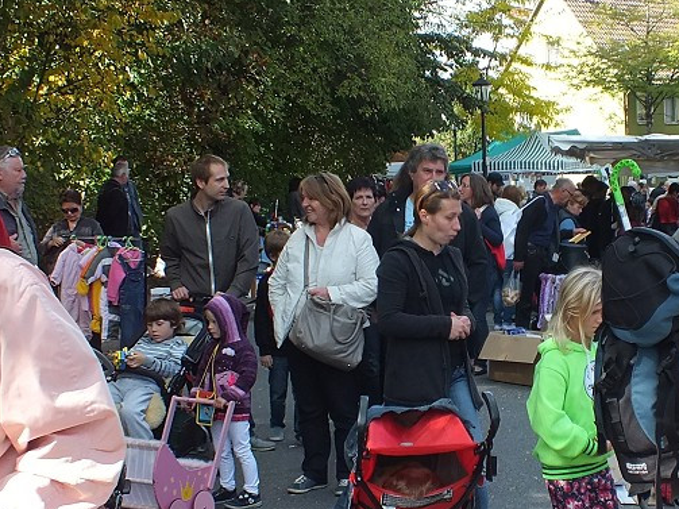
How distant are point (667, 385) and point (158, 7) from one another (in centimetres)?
1795

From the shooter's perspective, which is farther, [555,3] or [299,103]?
[555,3]

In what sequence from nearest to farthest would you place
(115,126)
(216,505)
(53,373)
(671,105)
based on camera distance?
(53,373) → (216,505) → (115,126) → (671,105)

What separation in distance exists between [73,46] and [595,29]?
31.9 m

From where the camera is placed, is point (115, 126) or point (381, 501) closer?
point (381, 501)

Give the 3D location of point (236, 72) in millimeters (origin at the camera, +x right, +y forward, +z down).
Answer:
(-2058, 26108, -3711)

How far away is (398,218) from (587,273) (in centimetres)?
425

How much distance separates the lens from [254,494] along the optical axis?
7.75 m

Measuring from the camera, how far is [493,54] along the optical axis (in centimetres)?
3797

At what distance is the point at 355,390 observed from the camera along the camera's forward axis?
309 inches

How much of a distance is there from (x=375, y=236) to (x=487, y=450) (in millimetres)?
4507

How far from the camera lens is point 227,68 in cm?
2561

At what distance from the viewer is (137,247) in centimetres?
1306

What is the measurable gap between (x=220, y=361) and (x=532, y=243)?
7.95 m

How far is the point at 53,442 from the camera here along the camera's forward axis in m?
2.35

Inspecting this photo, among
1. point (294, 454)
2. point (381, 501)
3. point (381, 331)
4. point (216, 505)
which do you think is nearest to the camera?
point (381, 501)

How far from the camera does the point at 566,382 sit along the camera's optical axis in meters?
4.86

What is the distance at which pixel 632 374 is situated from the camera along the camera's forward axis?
3.16 meters

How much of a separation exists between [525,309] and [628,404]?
11987 mm

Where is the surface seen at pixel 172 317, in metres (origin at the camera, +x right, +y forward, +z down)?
(-1.07, 8.27, 0.42)

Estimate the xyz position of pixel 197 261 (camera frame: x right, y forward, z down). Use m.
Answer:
(-0.98, 8.95, 0.05)

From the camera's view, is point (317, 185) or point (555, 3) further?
point (555, 3)

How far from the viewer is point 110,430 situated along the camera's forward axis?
2420 millimetres
